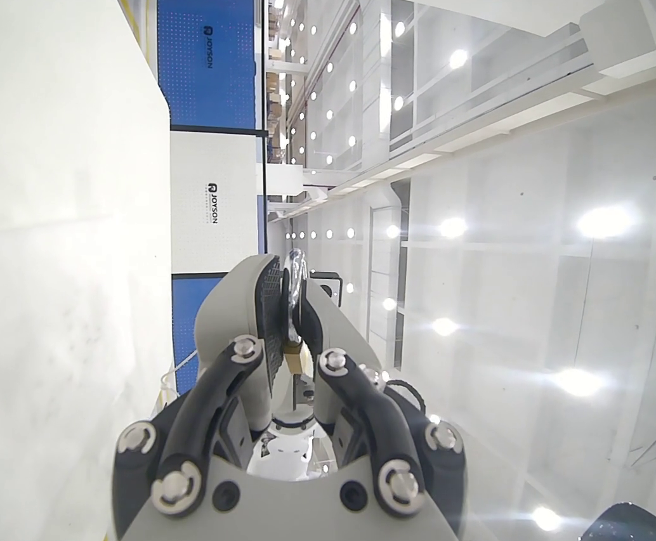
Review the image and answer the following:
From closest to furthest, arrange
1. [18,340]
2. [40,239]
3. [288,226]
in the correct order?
[18,340] < [40,239] < [288,226]

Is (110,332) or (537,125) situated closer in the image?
(110,332)

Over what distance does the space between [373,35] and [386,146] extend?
9.414 feet

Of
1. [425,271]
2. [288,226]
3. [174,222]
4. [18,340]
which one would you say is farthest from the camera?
[288,226]

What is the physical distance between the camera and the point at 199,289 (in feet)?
10.000

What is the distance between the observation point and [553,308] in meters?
4.980

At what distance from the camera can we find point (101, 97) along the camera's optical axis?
28.2cm

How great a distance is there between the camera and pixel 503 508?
5550mm

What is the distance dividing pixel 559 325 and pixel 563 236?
4.496 feet

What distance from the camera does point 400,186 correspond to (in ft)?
26.886

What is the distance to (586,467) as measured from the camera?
14.293 ft

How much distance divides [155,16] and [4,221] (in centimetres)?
359.6

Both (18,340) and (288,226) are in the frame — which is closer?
(18,340)

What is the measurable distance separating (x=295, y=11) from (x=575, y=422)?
463.50 inches

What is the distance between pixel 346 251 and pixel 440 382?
168.46 inches

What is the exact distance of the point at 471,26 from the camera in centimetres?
592.0

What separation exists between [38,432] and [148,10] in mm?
3708

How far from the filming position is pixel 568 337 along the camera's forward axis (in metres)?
4.751

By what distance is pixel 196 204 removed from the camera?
114.32 inches

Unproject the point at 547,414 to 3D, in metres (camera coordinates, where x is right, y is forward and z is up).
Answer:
(3.556, 4.934, -2.320)

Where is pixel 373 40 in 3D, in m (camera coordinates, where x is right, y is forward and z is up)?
(1.183, 7.994, 5.900)

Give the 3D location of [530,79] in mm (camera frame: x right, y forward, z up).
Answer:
(3276, 5114, 3084)

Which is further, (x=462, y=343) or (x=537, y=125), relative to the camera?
(x=462, y=343)
